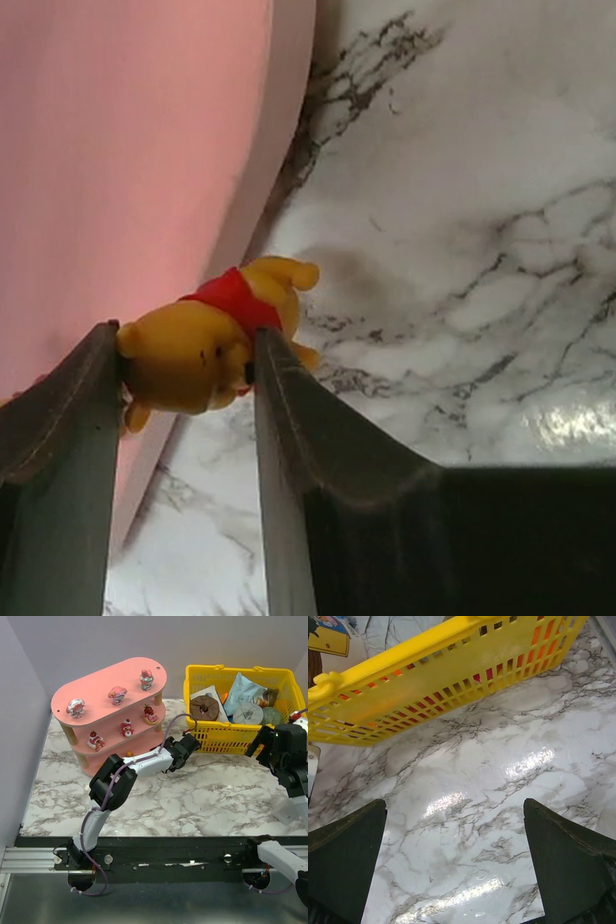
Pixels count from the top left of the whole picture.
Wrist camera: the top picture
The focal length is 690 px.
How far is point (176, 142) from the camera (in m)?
0.177
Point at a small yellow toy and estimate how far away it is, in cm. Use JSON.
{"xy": [183, 350], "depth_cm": 13.7}
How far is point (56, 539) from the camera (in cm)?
8.3
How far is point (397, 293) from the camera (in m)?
0.175
